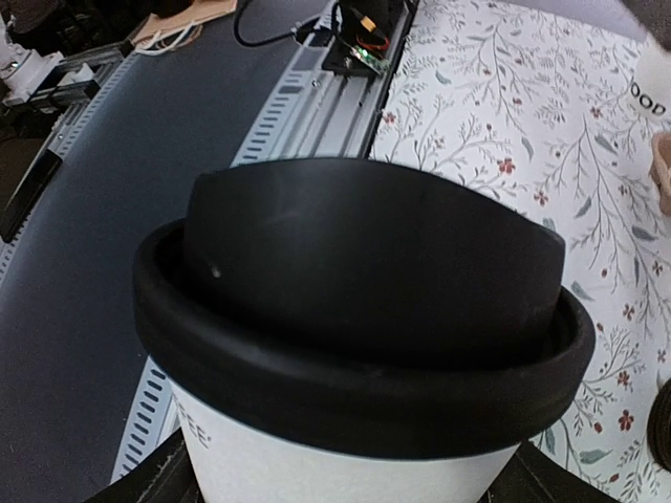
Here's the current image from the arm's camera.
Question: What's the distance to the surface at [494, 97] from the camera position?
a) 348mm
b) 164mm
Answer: a) 348mm

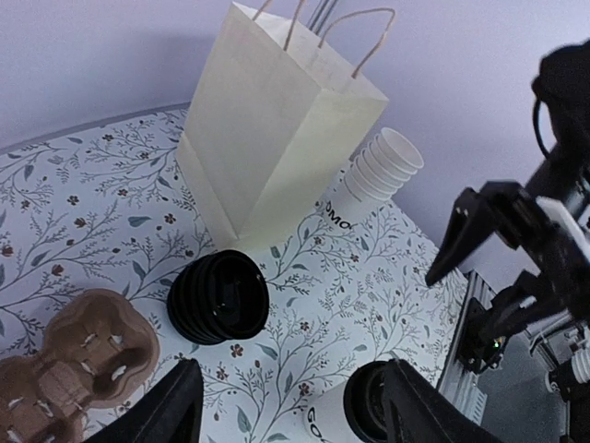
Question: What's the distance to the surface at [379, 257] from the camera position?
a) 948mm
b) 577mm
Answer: b) 577mm

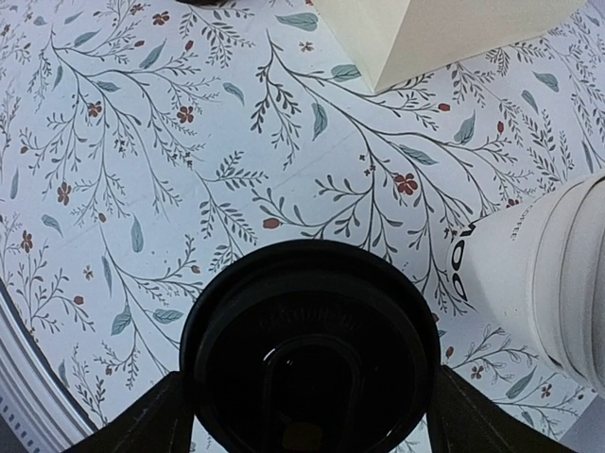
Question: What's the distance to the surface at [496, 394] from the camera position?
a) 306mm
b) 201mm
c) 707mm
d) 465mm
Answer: b) 201mm

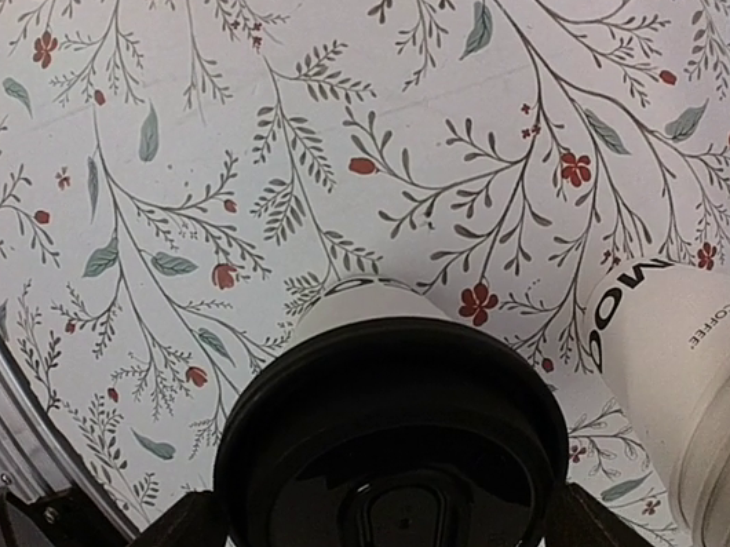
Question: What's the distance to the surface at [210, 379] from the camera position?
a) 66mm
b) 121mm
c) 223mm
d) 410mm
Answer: c) 223mm

